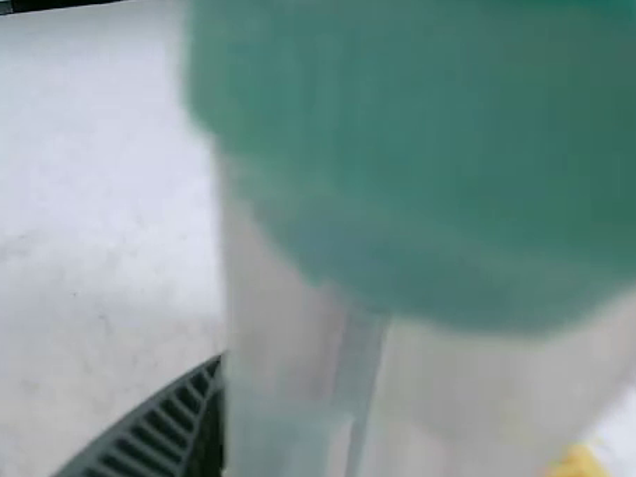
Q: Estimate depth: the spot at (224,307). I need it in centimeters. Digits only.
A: 27.7
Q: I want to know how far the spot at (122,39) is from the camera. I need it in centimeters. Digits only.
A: 41.2
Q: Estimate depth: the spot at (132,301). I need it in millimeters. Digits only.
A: 277
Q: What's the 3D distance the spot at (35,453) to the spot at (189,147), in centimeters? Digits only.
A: 17.7
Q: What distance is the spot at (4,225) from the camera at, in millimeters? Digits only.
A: 302
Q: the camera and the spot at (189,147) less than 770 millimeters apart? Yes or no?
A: Yes
